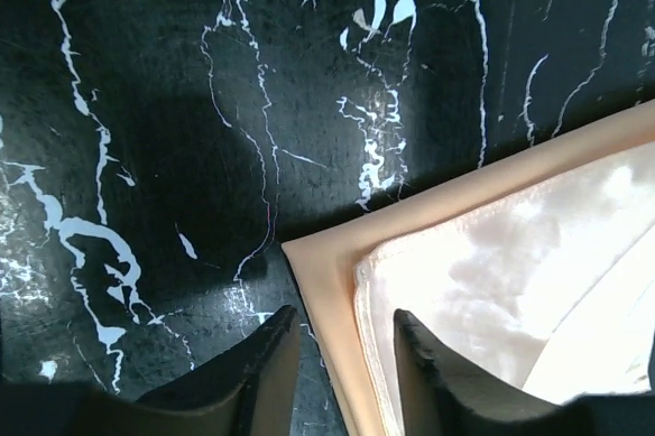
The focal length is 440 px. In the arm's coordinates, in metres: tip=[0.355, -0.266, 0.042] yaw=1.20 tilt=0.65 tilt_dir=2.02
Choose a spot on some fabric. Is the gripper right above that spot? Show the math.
Fabric: pixel (324, 258)
Going straight down, the gripper lands at: (329, 298)
Offset right in the image: about -0.001 m
Offset up in the image: about 0.016 m
Image right, in the arm's axes = (cos(yaw), sin(yaw)) = (cos(1.20), sin(1.20)) = (0.362, 0.932)
Image up, in the arm's axes = (-sin(yaw), cos(yaw)) = (-0.932, 0.362)
Move = offset right * image right + offset up * image up = -0.001 * (0.362, 0.932) + 0.016 * (-0.932, 0.362) = (-0.015, 0.005) m
Goal = tip + move = (0.355, -0.266) + (-0.015, 0.005) = (0.340, -0.261) m
Distance to move = sqrt((-0.015)^2 + 0.005^2) = 0.016 m
Lined up (within 0.02 m)? 0.016 < 0.02, so yes
